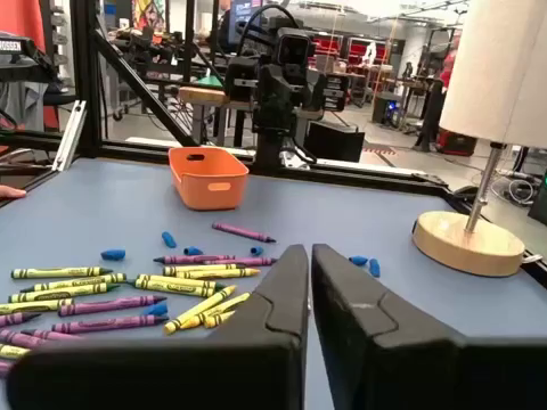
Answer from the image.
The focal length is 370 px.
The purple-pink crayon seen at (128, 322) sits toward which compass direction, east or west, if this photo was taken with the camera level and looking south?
East.
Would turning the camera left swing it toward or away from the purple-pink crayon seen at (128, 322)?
Toward.
